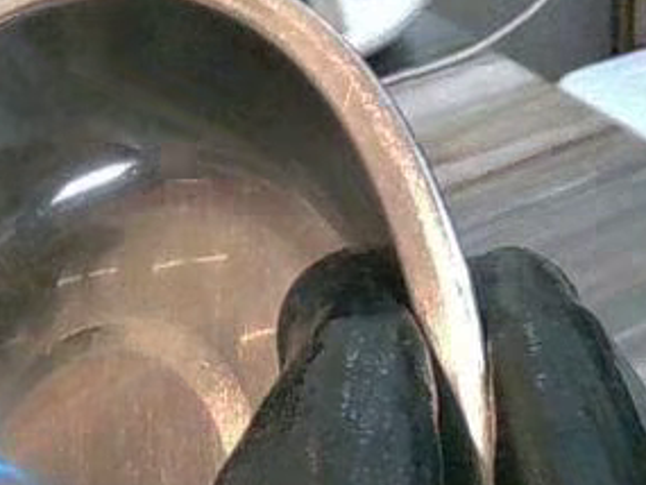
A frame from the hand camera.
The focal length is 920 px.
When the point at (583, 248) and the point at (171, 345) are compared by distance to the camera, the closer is the point at (171, 345).
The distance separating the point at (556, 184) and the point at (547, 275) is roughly 0.265 m.
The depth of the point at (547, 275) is 0.086 m.
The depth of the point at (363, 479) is 0.061 m.
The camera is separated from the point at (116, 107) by 0.154 m.
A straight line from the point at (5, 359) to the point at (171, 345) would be 0.043 m long.
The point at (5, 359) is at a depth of 0.176 m.
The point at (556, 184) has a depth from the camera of 0.341 m.
